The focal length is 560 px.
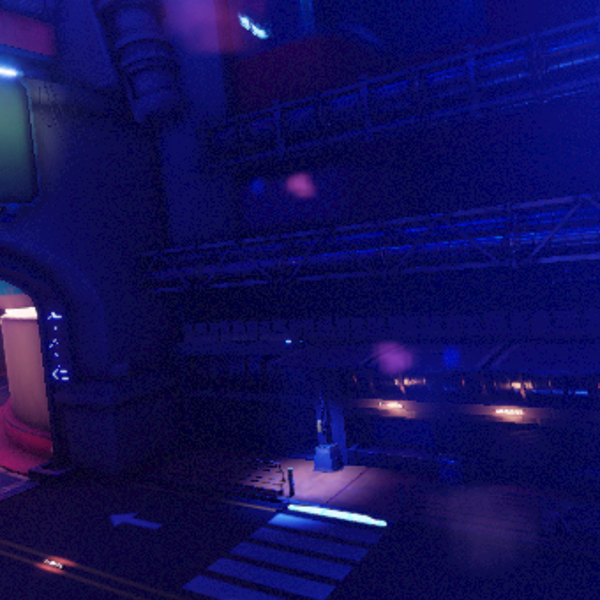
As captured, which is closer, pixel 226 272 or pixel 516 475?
pixel 516 475

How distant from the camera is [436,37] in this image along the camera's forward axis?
32654 millimetres

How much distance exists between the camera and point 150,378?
3015 centimetres

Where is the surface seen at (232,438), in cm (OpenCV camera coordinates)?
(-340, 710, 3033)

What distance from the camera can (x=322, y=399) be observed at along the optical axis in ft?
84.1

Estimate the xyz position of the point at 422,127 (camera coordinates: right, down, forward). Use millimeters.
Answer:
(5653, -7882, 24895)

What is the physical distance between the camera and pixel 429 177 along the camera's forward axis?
1308 inches

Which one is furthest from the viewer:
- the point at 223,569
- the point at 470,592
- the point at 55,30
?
the point at 55,30

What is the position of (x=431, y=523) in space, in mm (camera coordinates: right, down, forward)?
(4605, 7623, 19767)

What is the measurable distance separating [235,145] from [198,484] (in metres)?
17.0

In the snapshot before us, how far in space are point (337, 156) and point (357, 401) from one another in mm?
12766

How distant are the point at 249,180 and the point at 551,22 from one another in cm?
1859

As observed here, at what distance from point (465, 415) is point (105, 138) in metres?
21.2

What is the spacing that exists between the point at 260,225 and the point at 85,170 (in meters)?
9.13

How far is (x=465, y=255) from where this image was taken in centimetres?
2014

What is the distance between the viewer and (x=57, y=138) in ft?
87.2

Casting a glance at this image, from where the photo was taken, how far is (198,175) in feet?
103

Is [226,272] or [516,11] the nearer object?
[226,272]

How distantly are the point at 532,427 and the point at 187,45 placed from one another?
85.1 feet

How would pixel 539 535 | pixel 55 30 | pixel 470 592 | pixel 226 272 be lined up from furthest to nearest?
1. pixel 55 30
2. pixel 226 272
3. pixel 539 535
4. pixel 470 592

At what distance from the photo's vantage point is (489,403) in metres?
21.9

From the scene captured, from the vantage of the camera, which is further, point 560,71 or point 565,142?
point 565,142

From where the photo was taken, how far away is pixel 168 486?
2695 centimetres
